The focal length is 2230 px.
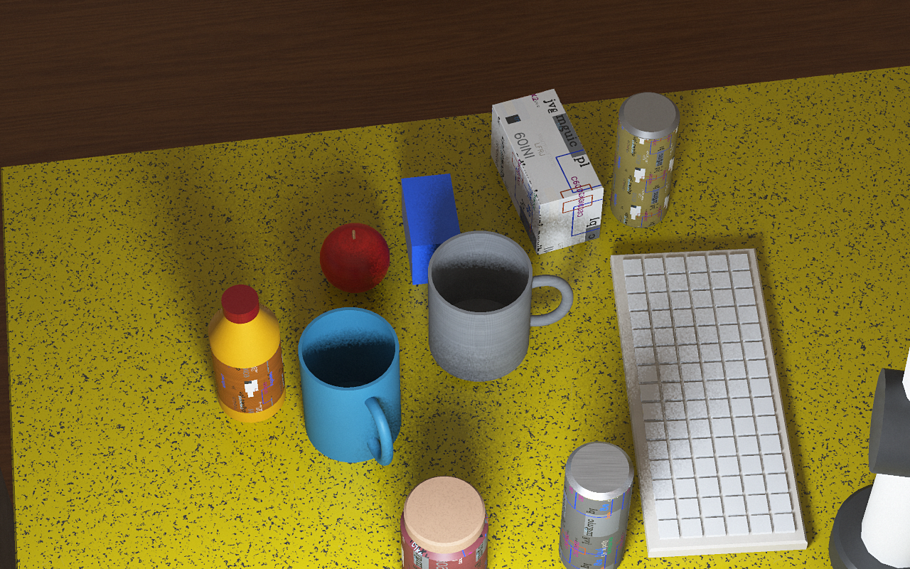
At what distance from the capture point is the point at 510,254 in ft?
6.226

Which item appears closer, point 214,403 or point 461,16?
point 214,403

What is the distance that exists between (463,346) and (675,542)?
0.243 meters

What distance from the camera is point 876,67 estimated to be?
127.10 inches

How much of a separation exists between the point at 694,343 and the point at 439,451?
0.796 feet

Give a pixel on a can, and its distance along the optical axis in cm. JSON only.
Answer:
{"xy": [595, 506], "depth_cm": 171.0}

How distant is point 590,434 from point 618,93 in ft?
4.507

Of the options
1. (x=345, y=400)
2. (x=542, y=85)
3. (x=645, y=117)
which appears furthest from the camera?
(x=542, y=85)

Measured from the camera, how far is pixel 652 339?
193.0cm

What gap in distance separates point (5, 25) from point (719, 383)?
1696 mm

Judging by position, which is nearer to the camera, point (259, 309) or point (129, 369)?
point (259, 309)

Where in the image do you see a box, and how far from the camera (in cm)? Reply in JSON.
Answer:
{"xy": [546, 171], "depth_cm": 196.3}

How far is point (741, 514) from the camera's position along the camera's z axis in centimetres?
182.7

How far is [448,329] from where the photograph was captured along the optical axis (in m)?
1.871

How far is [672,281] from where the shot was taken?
1.963m

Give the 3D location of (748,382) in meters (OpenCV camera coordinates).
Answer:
(0.251, 0.084, 1.904)

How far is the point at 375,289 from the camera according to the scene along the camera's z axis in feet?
6.486

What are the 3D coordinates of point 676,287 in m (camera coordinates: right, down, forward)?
(0.195, 0.003, 1.959)

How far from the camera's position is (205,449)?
1879 millimetres
